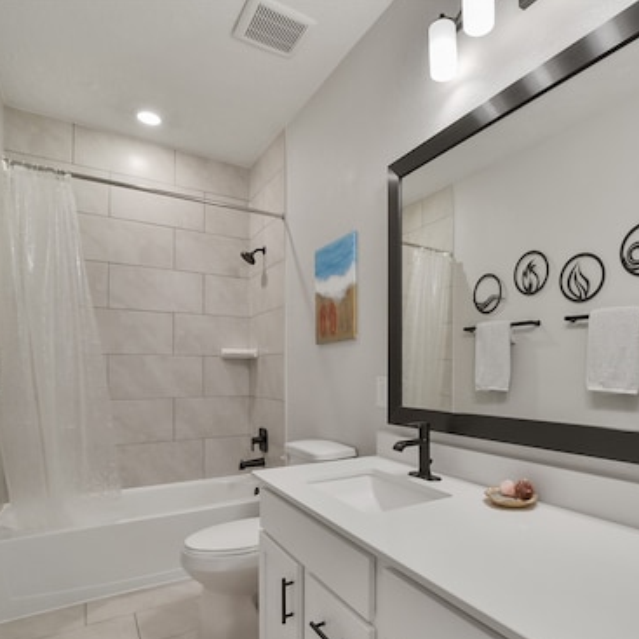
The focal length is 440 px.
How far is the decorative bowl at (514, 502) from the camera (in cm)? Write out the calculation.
Edge pixels: (484, 497), (536, 503)
True size ≈ 13.5 cm
Size in pixels = √((536 - 484)² + (503 - 497)²) = 52 px
Distance from the camera = focal length × true size / size in pixels = 440 × 13.5 / 52 = 114.2 cm
